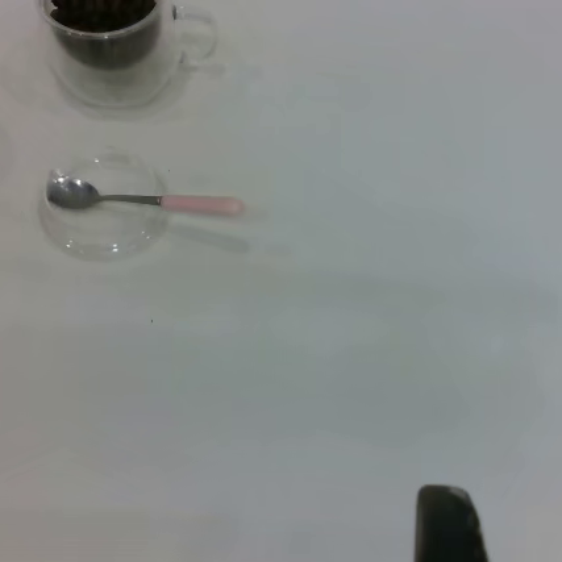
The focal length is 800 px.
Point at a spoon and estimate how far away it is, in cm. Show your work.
Position in the image: (74, 194)
Edge pixels: (46, 188), (234, 215)
Size in pixels = sqrt((234 - 46)**2 + (215 - 188)**2) = 190 px
Actual size ~ 13.1 cm
Depth = focal length * actual size / size in pixels = 800 * 13.1 / 190 = 55.2 cm
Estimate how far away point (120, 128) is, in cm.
59.9
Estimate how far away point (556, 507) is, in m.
0.475
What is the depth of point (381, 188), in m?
0.582
